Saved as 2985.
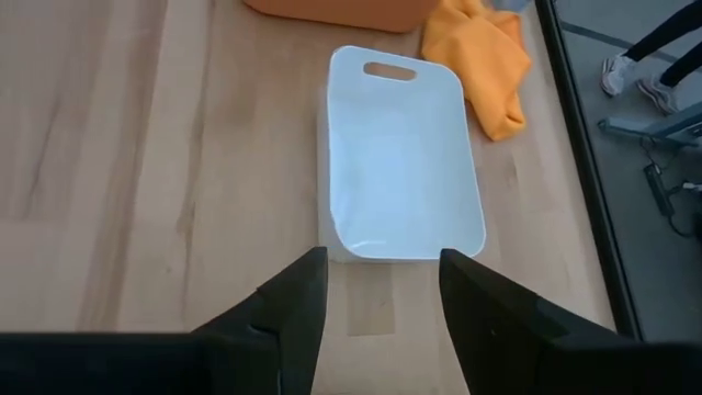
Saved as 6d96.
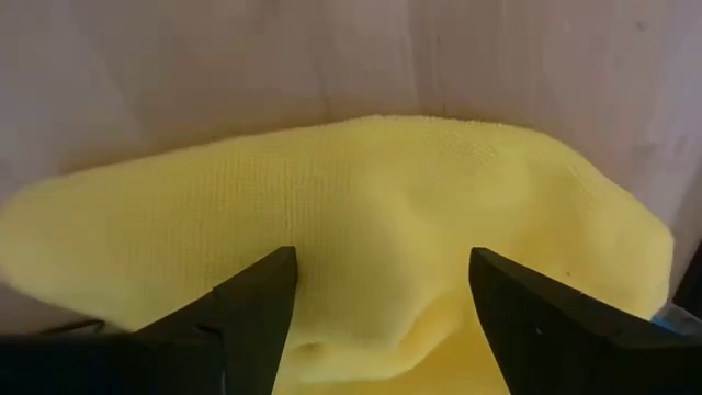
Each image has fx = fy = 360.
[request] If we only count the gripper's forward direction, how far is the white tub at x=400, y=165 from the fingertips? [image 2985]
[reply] approximately 11.5 inches
